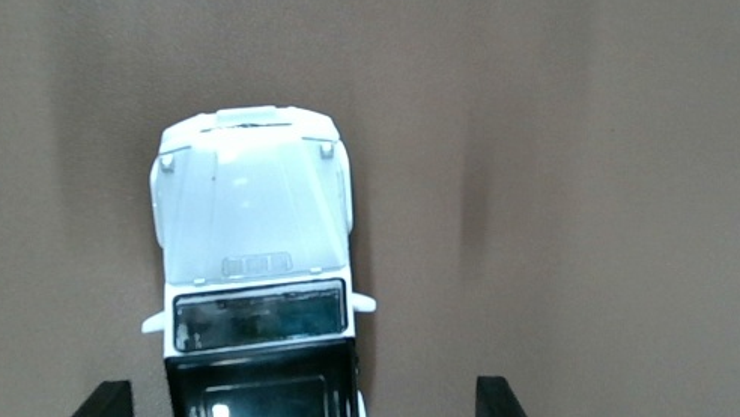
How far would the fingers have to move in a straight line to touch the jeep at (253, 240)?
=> 5.1 centimetres
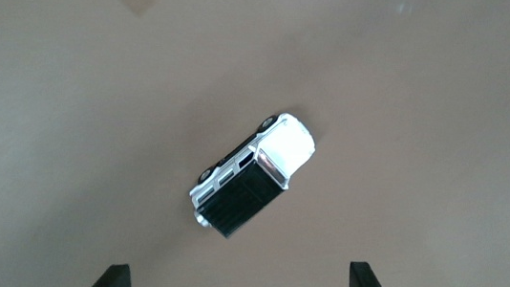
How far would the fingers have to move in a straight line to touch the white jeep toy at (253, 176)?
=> 17.1 centimetres
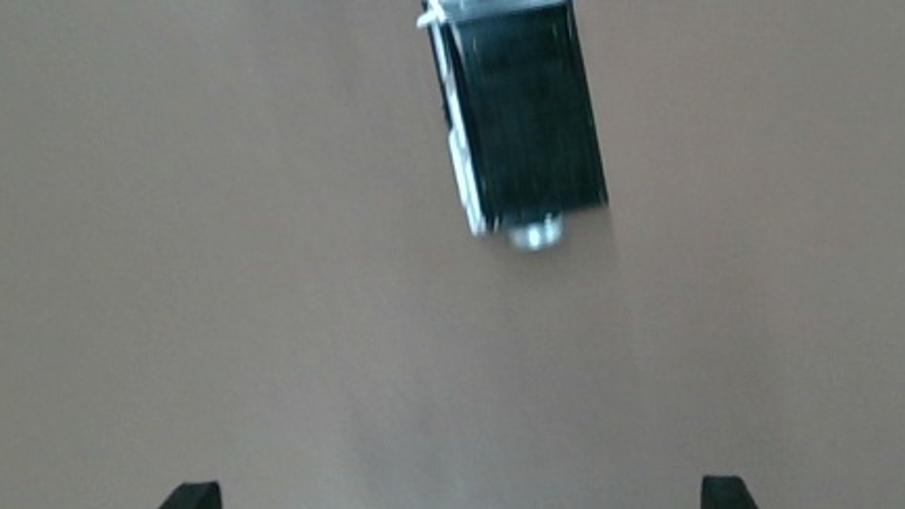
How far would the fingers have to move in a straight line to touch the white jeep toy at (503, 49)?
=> 14.7 centimetres
